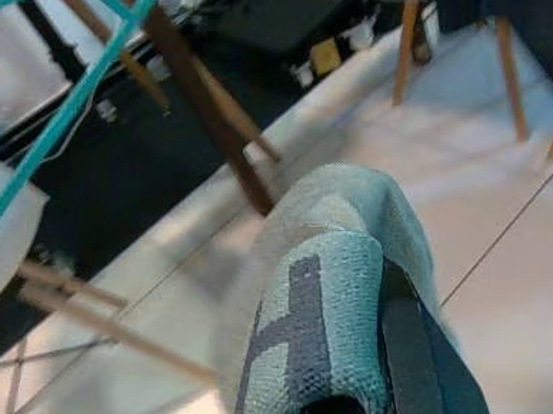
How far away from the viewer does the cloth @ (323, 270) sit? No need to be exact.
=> 3 in
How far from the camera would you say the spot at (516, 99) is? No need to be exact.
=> 46 in
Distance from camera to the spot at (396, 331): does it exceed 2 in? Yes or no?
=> yes
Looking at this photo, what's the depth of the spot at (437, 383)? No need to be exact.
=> 3 in
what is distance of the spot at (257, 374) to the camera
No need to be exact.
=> 3 in
